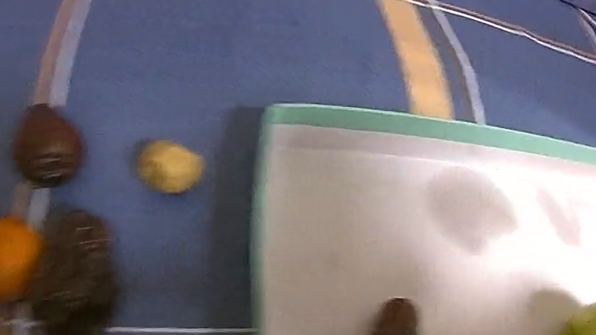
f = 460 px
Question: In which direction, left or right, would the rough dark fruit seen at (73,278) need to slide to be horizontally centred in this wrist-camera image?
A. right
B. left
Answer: A. right

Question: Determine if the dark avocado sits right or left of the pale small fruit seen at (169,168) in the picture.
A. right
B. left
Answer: B. left

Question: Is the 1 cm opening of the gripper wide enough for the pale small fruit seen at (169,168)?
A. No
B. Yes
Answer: A. No

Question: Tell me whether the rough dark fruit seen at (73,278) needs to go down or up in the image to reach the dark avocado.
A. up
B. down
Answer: A. up

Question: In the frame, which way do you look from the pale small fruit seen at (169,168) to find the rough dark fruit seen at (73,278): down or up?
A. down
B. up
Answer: A. down

